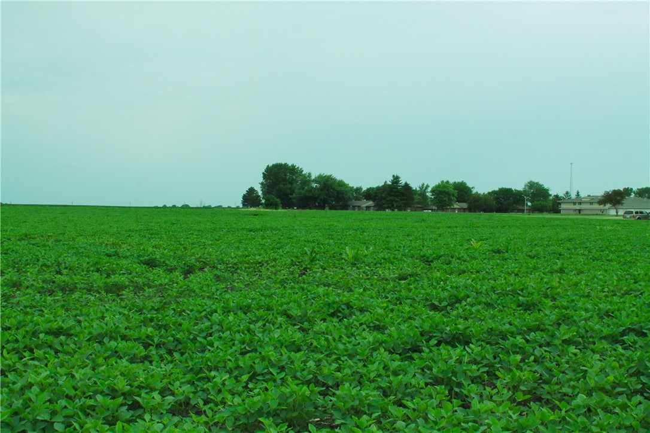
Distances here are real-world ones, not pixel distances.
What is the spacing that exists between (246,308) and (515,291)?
11.7 ft

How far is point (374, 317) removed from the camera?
14.6 feet

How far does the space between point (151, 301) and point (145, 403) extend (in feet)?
8.37

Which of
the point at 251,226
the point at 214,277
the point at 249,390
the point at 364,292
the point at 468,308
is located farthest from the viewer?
the point at 251,226

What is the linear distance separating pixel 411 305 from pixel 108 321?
331cm

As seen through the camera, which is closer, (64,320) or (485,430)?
(485,430)

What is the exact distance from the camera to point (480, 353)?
11.7 feet

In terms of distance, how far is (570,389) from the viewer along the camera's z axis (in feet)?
9.91

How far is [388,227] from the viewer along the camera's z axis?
2133 centimetres

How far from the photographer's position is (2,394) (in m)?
2.86

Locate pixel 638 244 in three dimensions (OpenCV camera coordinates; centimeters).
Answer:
(893, 79, 1226)

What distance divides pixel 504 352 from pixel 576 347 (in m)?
0.74

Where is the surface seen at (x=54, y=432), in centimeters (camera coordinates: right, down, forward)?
(-163, 130, 260)

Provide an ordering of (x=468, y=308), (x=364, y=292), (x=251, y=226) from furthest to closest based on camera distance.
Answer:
1. (x=251, y=226)
2. (x=364, y=292)
3. (x=468, y=308)

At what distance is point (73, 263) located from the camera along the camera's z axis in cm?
801

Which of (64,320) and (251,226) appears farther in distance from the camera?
(251,226)

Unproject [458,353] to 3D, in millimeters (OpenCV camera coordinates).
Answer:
(1073, 1102, 3459)

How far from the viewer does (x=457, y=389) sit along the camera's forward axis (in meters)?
3.10

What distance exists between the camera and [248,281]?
267 inches

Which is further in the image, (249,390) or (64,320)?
(64,320)

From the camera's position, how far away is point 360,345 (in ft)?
12.1

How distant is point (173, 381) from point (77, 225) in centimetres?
1926

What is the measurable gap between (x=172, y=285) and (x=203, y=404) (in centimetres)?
363
